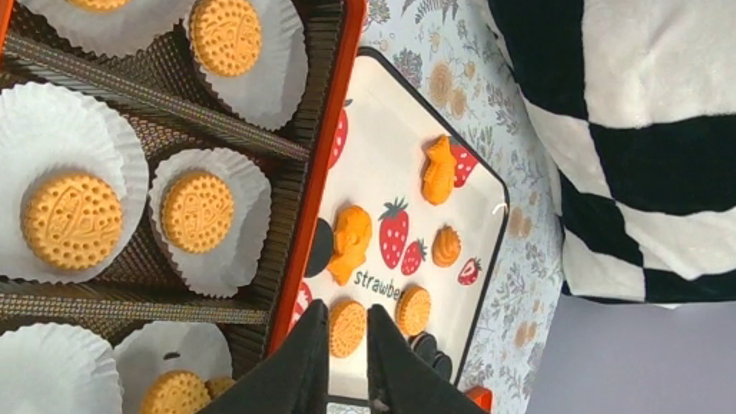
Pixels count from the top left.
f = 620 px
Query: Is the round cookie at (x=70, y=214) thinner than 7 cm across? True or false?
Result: true
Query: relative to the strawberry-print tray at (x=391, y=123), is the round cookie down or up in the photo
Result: down
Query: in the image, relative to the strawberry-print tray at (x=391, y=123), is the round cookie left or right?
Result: left
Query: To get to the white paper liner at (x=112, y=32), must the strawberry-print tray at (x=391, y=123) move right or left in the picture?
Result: left
